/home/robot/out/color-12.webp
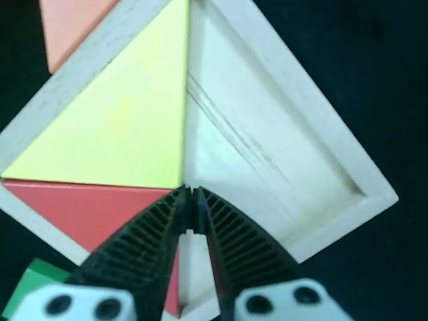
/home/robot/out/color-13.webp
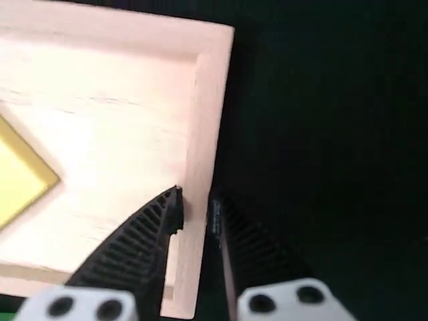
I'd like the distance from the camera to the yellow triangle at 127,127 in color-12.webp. 11.2 cm
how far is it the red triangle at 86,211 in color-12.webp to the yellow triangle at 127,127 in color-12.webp 4.1 cm
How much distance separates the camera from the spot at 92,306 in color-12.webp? 7.0 cm
